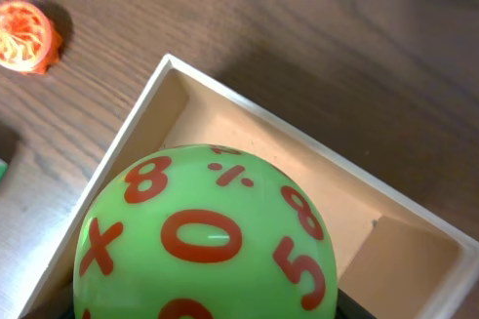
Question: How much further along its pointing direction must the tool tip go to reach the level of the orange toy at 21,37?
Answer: roughly 19.1 cm

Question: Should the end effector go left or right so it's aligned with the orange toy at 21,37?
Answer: left

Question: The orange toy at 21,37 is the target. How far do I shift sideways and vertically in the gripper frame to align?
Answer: left: 14.1 cm and up: 6.7 cm

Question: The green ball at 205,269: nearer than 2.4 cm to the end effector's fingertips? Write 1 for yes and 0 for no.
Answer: 0

